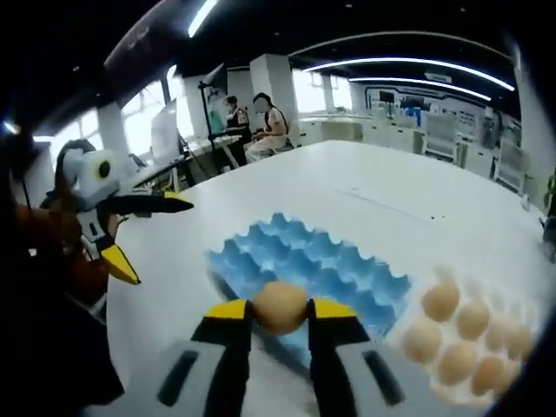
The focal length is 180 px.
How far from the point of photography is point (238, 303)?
3.81 inches

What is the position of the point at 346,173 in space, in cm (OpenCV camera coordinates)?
(20.3, -13.1, 52.8)

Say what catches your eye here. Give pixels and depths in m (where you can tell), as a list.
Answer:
- blue egg tray (304, 256): 0.220 m
- tan egg (280, 305): 0.101 m
- white tray (443, 274)

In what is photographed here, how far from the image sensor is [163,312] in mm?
192

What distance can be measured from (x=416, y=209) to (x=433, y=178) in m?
0.271

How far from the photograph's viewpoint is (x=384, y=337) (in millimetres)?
114

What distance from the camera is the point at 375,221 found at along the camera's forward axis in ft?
1.002

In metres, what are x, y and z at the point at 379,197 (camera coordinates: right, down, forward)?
(0.229, -0.042, 0.378)

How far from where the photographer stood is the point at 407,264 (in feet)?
0.685

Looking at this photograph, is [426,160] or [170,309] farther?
[426,160]

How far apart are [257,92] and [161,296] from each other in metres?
4.656

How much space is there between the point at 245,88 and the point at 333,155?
4.681 meters

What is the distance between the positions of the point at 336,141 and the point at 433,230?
885 mm

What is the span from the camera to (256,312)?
0.104 meters

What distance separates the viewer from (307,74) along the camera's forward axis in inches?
177.53

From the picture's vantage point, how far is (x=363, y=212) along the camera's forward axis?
337mm

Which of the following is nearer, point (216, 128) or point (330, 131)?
point (216, 128)

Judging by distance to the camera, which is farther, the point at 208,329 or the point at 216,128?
the point at 216,128
